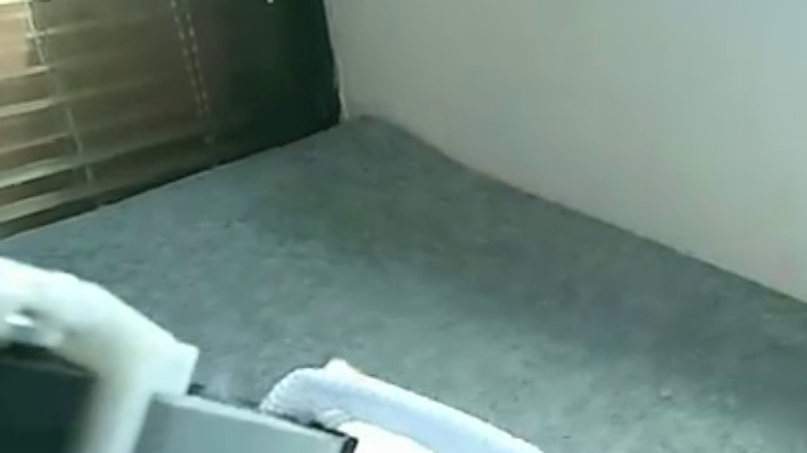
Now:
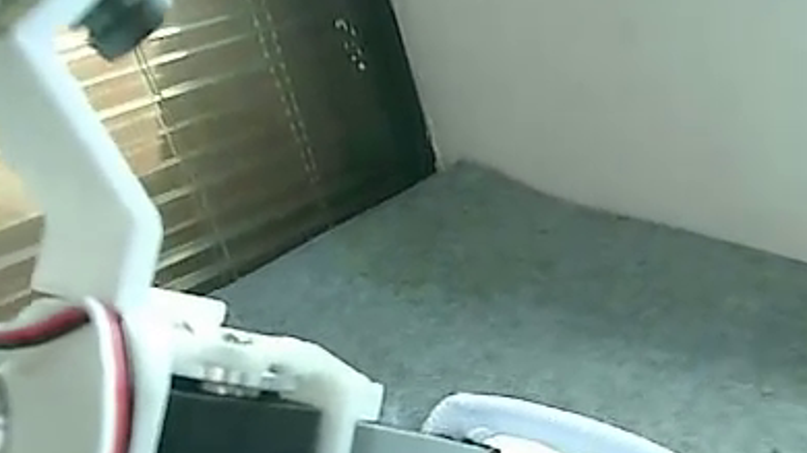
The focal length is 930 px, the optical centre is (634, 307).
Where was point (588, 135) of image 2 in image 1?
[508, 106]
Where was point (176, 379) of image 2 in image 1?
out of view
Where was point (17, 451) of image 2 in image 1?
out of view
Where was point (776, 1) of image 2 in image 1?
out of view
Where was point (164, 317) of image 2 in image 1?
out of view
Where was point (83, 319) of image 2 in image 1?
out of view
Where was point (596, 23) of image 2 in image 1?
out of view
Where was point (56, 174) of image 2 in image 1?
out of view
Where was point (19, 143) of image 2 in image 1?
out of view
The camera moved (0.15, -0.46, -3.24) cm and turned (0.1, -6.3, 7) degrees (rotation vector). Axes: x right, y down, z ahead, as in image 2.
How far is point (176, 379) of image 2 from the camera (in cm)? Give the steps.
Same point in image 1: out of view, so can't triangulate
Depth: about 13.0 cm
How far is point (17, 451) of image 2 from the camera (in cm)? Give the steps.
Same point in image 1: out of view, so can't triangulate
Depth: about 12.5 cm
